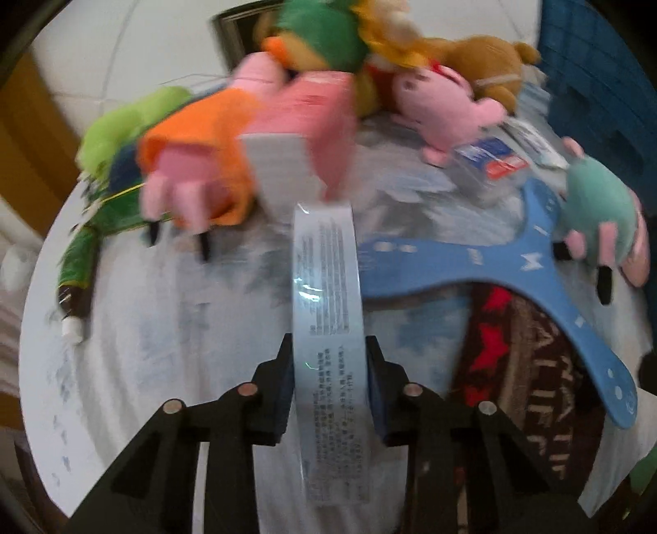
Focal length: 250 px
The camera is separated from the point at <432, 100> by 16 centimetres.
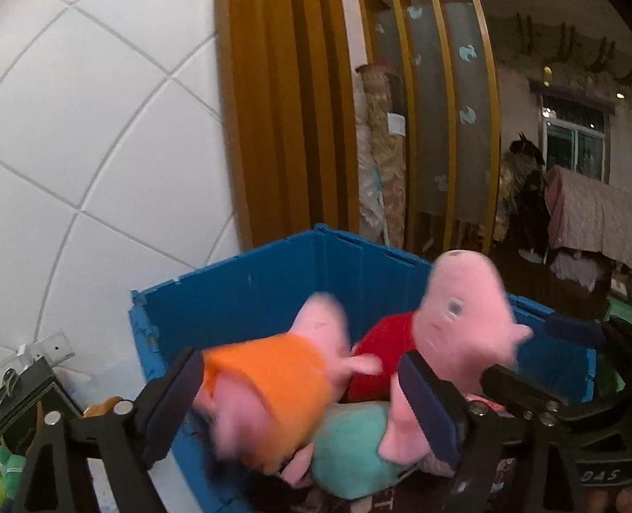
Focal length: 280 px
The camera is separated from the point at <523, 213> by 266 centimetres.
